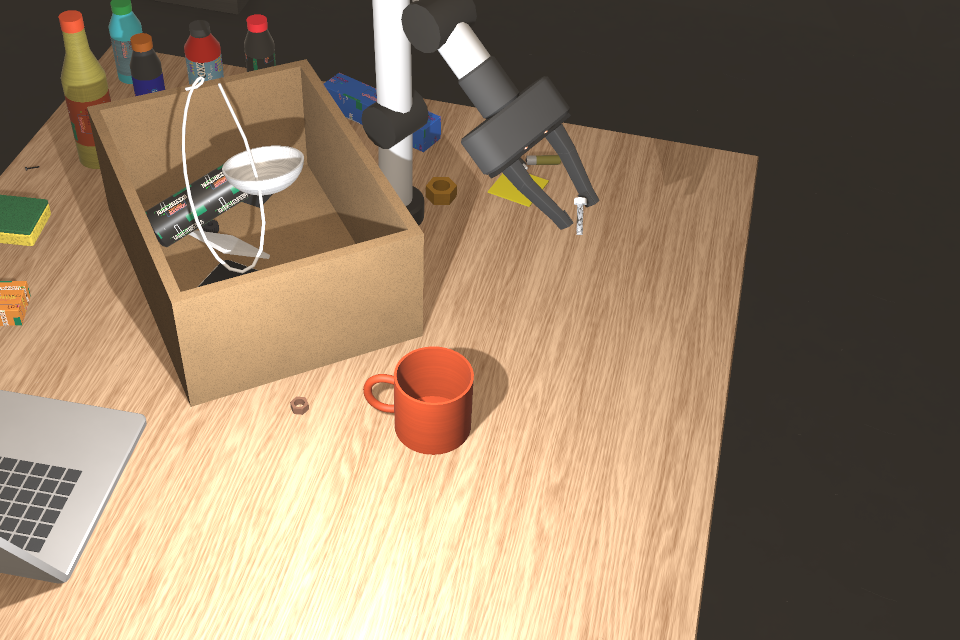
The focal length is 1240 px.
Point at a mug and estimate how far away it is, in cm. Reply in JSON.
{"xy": [429, 385], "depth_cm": 148.1}
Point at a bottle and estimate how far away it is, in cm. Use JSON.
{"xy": [121, 36], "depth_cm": 188.3}
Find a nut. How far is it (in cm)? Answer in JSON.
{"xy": [441, 191], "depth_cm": 175.0}
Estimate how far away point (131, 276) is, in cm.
162.9
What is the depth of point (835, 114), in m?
3.15
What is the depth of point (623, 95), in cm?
316.9
